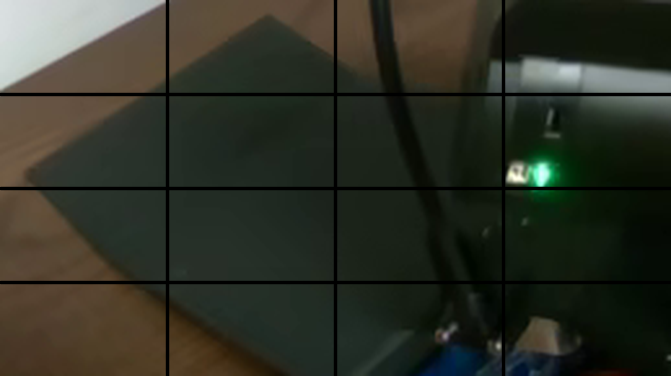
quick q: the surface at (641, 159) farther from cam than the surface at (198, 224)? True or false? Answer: False.
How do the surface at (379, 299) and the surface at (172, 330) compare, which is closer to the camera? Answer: The surface at (379, 299).
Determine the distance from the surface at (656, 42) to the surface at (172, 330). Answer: Roughly 0.309m.
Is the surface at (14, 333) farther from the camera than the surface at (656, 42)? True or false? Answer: True.
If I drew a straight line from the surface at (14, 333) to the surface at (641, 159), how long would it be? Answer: Roughly 0.337m.
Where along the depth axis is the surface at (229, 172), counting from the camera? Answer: Roughly 0.478m.
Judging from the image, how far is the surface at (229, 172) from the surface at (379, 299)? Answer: Roughly 0.143m.
